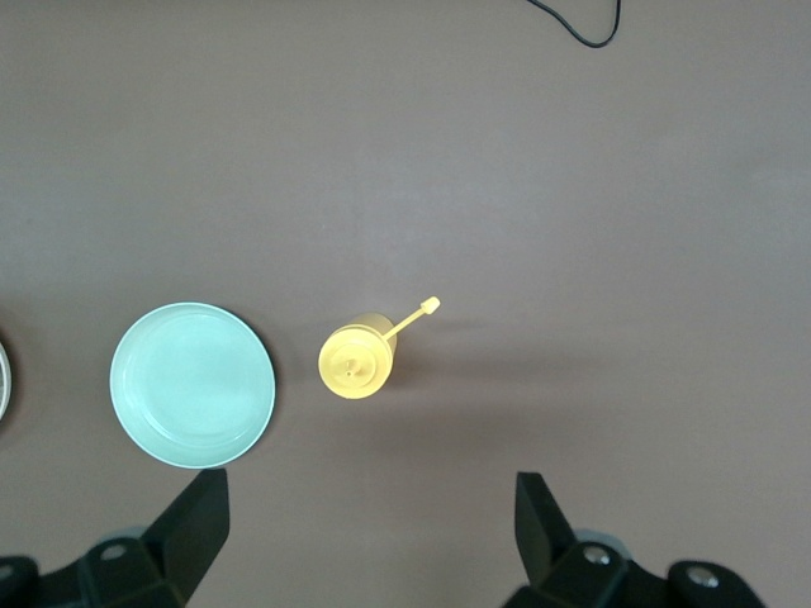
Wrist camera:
lateral correction for the yellow plastic squeeze bottle: left
the yellow plastic squeeze bottle depth along approach from the gripper tips: 248 mm
